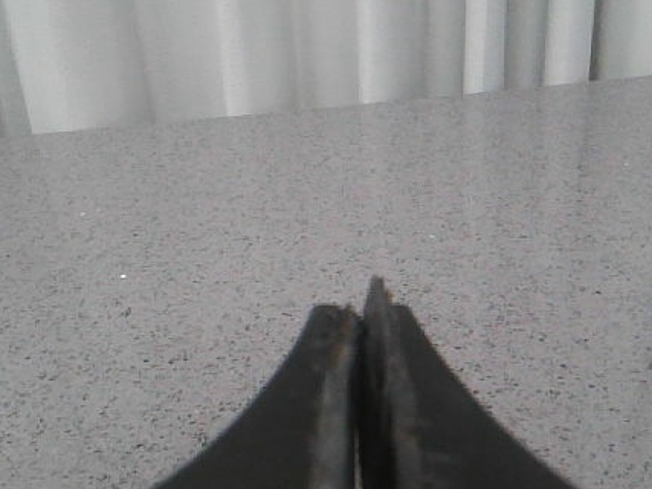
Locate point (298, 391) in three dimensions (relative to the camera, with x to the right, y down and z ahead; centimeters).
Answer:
(-0.3, 1.7, 9.1)

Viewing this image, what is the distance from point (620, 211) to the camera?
510 millimetres

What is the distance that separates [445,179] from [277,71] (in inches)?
9.47

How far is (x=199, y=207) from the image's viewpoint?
56.0 cm

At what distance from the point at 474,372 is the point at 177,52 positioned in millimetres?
469

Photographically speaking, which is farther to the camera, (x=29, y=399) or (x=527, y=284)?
(x=527, y=284)

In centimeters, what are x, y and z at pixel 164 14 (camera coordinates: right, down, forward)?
(-15.1, -21.5, 69.6)

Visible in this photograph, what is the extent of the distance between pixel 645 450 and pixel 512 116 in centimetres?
41.1

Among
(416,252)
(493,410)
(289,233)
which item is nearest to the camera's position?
(493,410)

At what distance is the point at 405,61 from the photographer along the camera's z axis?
0.734 meters

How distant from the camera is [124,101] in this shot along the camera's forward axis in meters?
0.727

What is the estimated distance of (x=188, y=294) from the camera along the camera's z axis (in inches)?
18.07

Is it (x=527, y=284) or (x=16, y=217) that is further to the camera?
(x=16, y=217)

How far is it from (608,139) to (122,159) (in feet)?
1.360

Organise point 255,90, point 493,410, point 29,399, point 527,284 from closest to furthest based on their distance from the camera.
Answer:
point 493,410 → point 29,399 → point 527,284 → point 255,90

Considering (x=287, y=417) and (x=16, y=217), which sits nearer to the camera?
(x=287, y=417)

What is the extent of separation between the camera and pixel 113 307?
45.2 centimetres

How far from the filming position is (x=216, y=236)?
0.521 m

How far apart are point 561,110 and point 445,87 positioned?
0.409 ft

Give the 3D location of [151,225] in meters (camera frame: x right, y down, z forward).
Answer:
(-0.124, -0.014, 0.541)

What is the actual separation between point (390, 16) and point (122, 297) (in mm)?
392

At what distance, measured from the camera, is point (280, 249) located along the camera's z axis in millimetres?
498

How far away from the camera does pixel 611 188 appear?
0.541 meters
